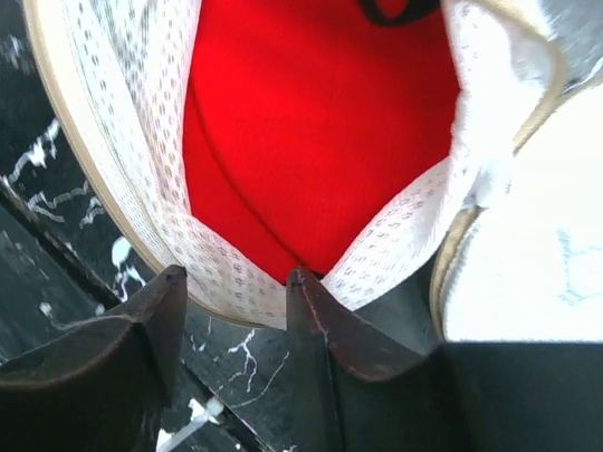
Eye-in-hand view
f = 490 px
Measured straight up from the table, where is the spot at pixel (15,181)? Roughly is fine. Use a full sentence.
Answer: Measured up from the table, the spot at pixel (15,181) is at 0 centimetres.
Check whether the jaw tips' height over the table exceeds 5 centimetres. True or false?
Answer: True
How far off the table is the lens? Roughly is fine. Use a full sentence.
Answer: The camera is 23 centimetres above the table.
